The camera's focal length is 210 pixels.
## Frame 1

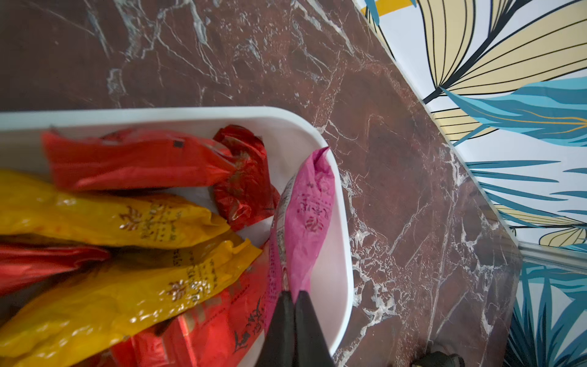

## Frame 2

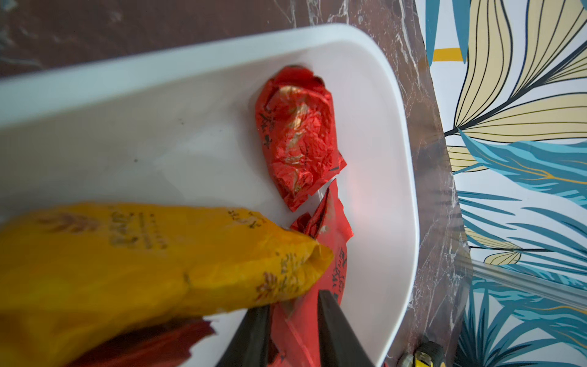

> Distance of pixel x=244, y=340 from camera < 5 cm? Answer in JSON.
{"value": false}
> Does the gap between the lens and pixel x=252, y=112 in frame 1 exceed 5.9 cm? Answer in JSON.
{"value": true}
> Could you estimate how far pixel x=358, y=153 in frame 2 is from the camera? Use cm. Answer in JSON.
{"value_cm": 14.0}
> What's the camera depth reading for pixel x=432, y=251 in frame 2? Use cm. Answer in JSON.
{"value_cm": 37.2}
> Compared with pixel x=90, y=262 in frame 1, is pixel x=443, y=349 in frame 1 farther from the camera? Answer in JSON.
{"value": true}
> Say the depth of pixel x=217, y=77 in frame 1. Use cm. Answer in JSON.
{"value_cm": 16.8}
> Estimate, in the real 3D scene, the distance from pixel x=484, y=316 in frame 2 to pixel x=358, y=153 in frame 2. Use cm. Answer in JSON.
{"value_cm": 80.9}
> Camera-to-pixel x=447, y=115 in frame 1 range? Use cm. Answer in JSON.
{"value_cm": 34.0}
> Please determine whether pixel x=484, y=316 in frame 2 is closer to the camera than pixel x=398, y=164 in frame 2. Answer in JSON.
{"value": false}
